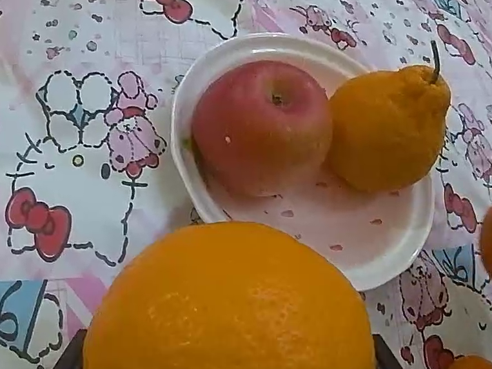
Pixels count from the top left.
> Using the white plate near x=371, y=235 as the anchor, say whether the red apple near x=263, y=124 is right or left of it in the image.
left
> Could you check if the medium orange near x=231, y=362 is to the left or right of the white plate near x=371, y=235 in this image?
left
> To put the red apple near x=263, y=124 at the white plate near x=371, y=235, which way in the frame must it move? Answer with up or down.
down
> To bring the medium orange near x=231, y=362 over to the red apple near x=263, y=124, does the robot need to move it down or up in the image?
up
